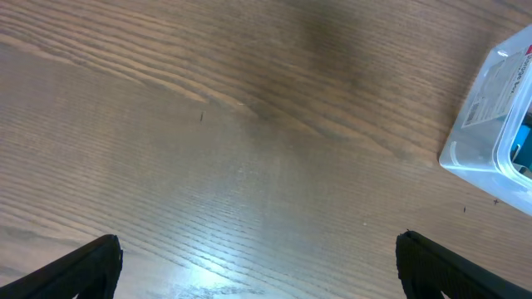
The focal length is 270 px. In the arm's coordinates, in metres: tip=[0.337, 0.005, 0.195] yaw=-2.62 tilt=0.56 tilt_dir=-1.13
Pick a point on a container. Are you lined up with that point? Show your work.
Container: at (483, 148)
Where the gripper would land: (257, 200)
Error right in the picture ≈ 0.203 m
Error up in the picture ≈ 0.053 m
Picture right, in the arm's axes = (cos(yaw), sin(yaw)) = (cos(-2.62), sin(-2.62)) = (-0.867, -0.498)
Picture up, in the arm's axes = (-sin(yaw), cos(yaw)) = (0.498, -0.867)
Move = error right × picture right + error up × picture up = 0.203 × (-0.867, -0.498) + 0.053 × (0.498, -0.867) = (-0.150, -0.147) m
Target = tip + move = (0.337, 0.005) + (-0.150, -0.147) = (0.187, -0.142) m
Length of the move = √((-0.150)² + (-0.147)²) = 0.210 m
Lined up (within 0.02 m)? 0.210 ≥ 0.02, so no
